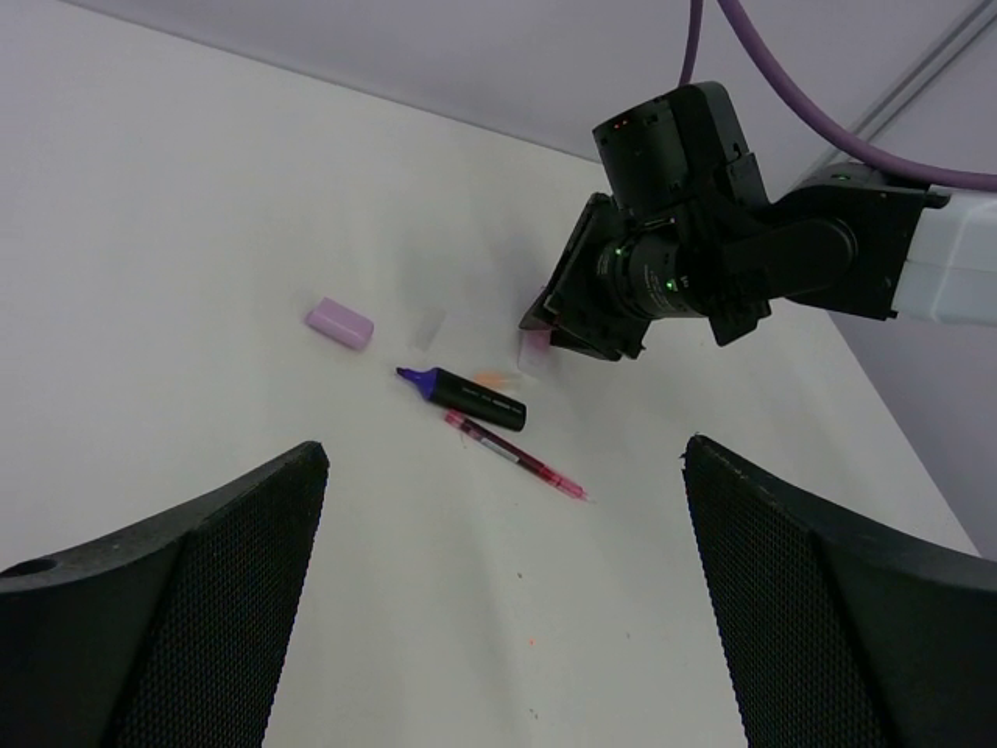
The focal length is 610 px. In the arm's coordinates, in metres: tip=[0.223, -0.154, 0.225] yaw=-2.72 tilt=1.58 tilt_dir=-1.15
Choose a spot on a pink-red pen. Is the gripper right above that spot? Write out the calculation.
Pink-red pen: pixel (489, 440)
Where the gripper would land: (302, 670)
Offset right in the image ~ 0.094 m
Offset up in the image ~ 0.157 m
Image right, in the arm's axes = (cos(yaw), sin(yaw)) = (cos(-2.72), sin(-2.72)) = (-0.912, -0.409)
Image up, in the arm's axes = (-sin(yaw), cos(yaw)) = (0.409, -0.912)
Move = offset right * image right + offset up * image up = 0.094 * (-0.912, -0.409) + 0.157 * (0.409, -0.912) = (-0.022, -0.182) m
New position = tip + move = (0.223, -0.154) + (-0.022, -0.182) = (0.201, -0.336) m
Distance to move = sqrt((-0.022)**2 + (-0.182)**2) = 0.183 m
Lined up (within 0.02 m)? 0.183 >= 0.02, so no
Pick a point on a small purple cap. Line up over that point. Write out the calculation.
Small purple cap: pixel (331, 318)
Where the gripper would land: (302, 670)
Offset right in the image ~ -0.030 m, after correcting for the viewing angle (in raw pixels, the point is right of the landing spot)
Offset up in the image ~ 0.214 m
Image right, in the arm's axes = (cos(yaw), sin(yaw)) = (cos(-2.72), sin(-2.72)) = (-0.912, -0.409)
Image up, in the arm's axes = (-sin(yaw), cos(yaw)) = (0.409, -0.912)
Move = offset right * image right + offset up * image up = -0.030 * (-0.912, -0.409) + 0.214 * (0.409, -0.912) = (0.115, -0.183) m
New position = tip + move = (0.223, -0.154) + (0.115, -0.183) = (0.338, -0.337) m
Distance to move = sqrt(0.115**2 + (-0.183)**2) = 0.216 m
Already lined up (within 0.02 m)? 0.216 >= 0.02, so no
